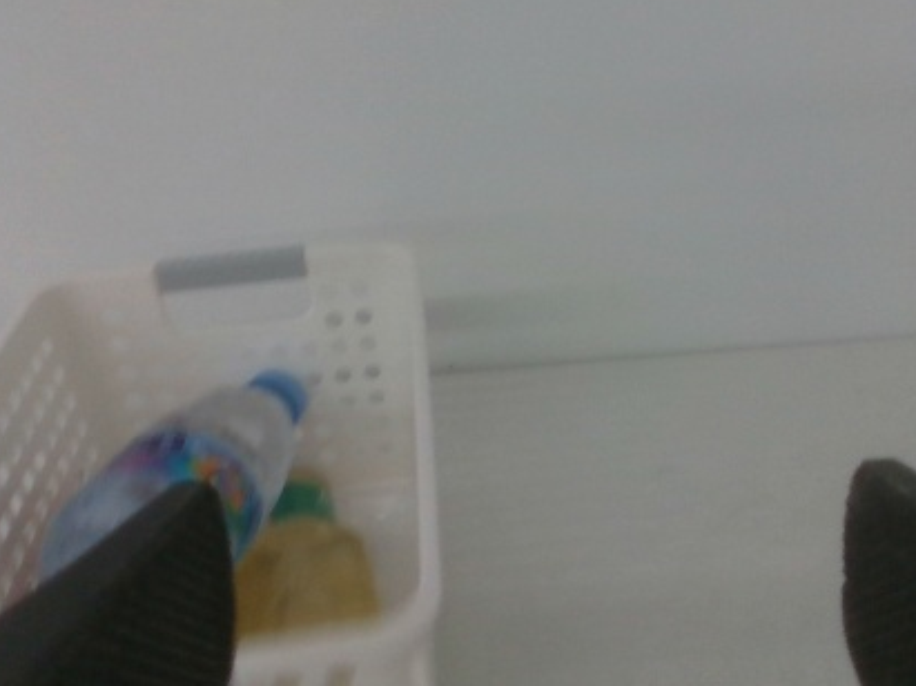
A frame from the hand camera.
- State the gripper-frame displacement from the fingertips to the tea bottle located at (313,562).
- I can touch the tea bottle located at (313,562) with my fingertips by moving 3.4 inches left, 7.9 inches down and 10.3 inches forward.
